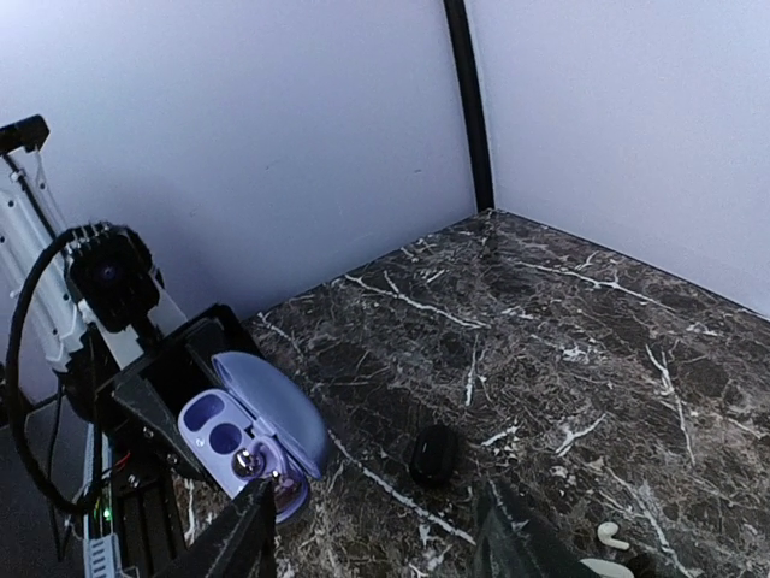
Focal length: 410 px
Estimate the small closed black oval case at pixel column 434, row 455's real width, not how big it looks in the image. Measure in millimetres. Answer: 41
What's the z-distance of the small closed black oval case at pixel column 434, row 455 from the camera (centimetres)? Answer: 34.1
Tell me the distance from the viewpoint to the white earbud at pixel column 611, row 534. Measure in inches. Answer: 9.6
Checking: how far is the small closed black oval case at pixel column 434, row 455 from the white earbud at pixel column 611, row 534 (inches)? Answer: 6.6
